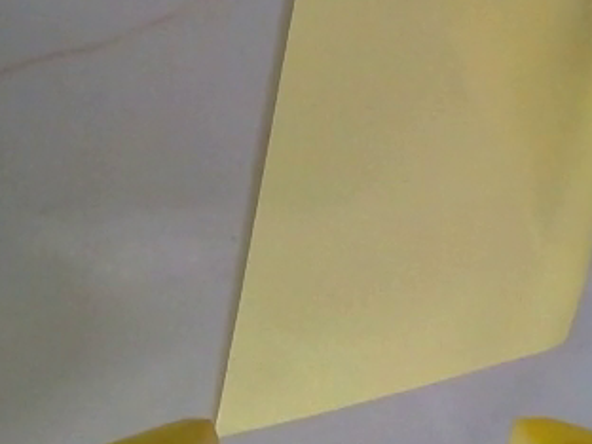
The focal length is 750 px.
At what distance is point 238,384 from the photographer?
12.1 cm

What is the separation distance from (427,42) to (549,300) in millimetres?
84

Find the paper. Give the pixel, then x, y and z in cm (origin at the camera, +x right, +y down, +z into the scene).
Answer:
(444, 105), at (2.5, -2.0, 12.3)

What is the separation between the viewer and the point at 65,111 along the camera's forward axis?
85mm

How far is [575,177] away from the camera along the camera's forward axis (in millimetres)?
157

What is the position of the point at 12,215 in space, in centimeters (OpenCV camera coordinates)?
(-3.2, -0.1, 8.7)

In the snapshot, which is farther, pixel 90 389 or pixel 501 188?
pixel 501 188

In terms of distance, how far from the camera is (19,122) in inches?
3.25

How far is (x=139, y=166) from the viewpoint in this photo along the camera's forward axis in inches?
3.68

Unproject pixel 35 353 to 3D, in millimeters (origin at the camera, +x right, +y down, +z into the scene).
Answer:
(-32, 16, 97)

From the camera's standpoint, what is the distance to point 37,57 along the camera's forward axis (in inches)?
3.18

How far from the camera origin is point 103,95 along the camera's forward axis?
3.42 inches

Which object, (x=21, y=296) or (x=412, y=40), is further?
(x=412, y=40)

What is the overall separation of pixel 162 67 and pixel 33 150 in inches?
0.69

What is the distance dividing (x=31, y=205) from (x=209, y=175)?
0.023 m

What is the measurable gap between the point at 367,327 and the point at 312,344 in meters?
0.012

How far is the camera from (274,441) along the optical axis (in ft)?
0.435

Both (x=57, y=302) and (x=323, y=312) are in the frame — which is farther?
(x=323, y=312)
